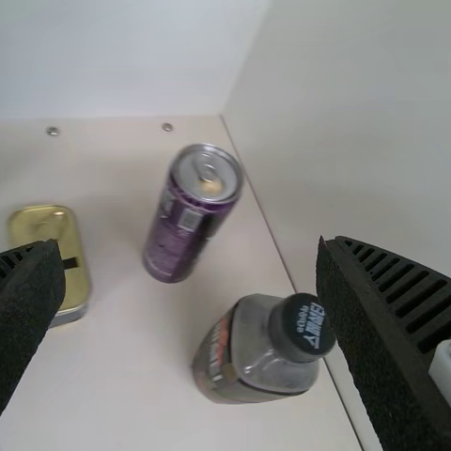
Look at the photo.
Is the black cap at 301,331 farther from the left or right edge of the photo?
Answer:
left
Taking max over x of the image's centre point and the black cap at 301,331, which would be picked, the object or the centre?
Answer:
the object
